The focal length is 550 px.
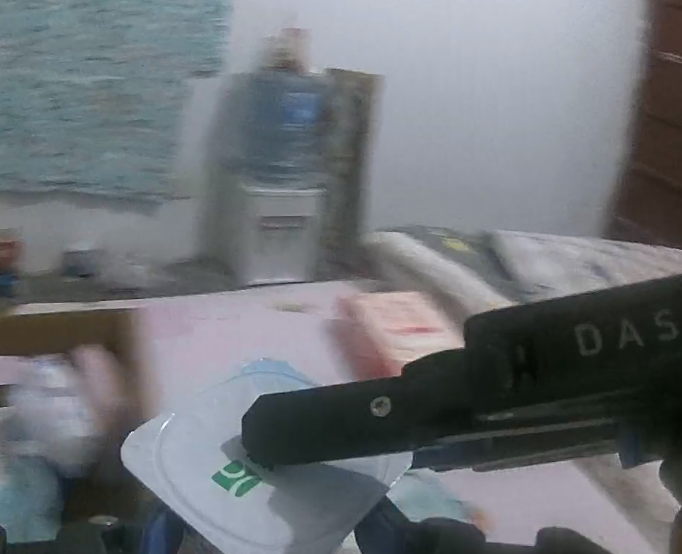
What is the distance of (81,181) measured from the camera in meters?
1.73

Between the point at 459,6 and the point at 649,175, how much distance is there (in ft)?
4.49

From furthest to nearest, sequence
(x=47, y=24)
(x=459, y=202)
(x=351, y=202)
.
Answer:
1. (x=459, y=202)
2. (x=351, y=202)
3. (x=47, y=24)

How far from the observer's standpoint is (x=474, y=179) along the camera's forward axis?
2.32 metres

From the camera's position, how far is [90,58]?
1.60 meters

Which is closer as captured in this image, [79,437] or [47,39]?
[79,437]

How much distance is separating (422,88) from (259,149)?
29.24 inches

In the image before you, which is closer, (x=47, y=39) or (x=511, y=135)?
(x=47, y=39)

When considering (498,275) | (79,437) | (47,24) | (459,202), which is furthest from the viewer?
(459,202)

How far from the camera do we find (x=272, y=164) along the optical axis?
1769 mm

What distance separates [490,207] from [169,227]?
1.40m

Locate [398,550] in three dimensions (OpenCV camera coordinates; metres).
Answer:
(0.012, 0.049, 0.090)

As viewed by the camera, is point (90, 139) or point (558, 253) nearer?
point (558, 253)

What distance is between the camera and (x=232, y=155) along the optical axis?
187.5 centimetres

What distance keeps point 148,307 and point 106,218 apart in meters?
1.30

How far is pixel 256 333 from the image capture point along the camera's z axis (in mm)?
669

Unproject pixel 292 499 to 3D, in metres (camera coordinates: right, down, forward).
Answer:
(-0.010, 0.047, 0.109)

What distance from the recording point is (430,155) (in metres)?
2.19

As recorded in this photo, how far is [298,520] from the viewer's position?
0.10 meters

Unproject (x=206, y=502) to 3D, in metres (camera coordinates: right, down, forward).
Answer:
(-0.028, 0.048, 0.107)

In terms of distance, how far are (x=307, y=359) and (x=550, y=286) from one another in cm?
38.7

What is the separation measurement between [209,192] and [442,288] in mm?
1398

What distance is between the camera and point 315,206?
1.86 meters
